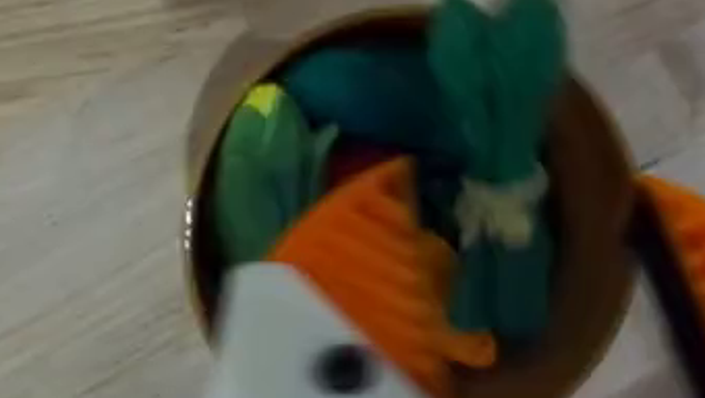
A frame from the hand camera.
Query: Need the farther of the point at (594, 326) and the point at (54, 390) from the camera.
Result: The point at (54, 390)
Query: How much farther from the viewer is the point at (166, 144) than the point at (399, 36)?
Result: 6.8 centimeters
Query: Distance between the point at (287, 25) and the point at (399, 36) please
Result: 8.9 centimeters
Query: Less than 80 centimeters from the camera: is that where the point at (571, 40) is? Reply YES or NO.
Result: YES
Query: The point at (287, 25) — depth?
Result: 31.2 centimeters
